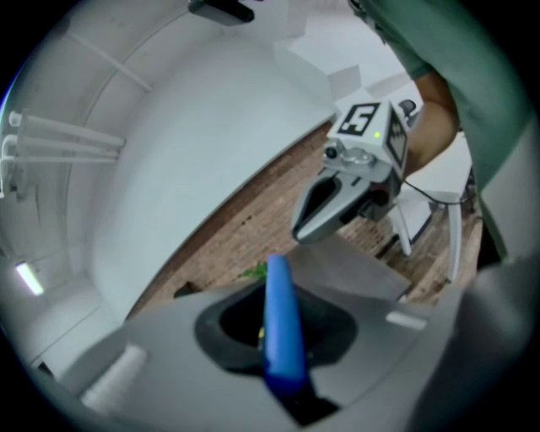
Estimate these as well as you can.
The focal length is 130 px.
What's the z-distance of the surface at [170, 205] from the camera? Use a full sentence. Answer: The surface at [170, 205] appears at a camera distance of 86.8 centimeters.
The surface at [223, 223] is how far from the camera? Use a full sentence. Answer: The depth of the surface at [223, 223] is 101.7 centimeters.
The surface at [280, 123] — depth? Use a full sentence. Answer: From the viewpoint of this photo, the surface at [280, 123] is 77.5 centimeters away.
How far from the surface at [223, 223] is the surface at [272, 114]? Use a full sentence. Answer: Between the surface at [272, 114] and the surface at [223, 223], the distance is 92.0 centimeters.
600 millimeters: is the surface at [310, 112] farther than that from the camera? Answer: Yes.
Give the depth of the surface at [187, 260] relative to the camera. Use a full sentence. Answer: Along the camera's viewing axis, the surface at [187, 260] is 107.9 centimeters out.
